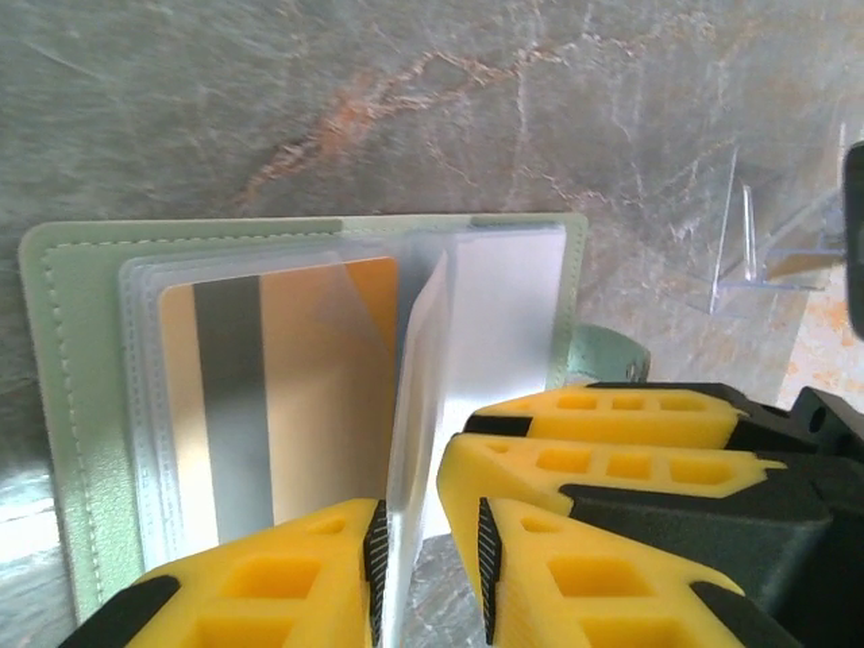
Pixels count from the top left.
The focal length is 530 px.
Could you tell me how far to the left or right the orange-yellow credit card seen at (324, 390) is from the fingers? Tell me briefly.
Answer: Just about 2.6 centimeters to the left.
To aim straight at the orange-yellow credit card seen at (324, 390), how far up or down in the gripper's frame should the gripper travel? Answer in a sentence.
Answer: Shift 0.2 centimeters up to line up.
what's the forward distance to the orange-yellow credit card seen at (324, 390) from the fingertips along the gripper's pointing direction
Answer in a sentence.
Answer: I'd say 3.9 centimeters.
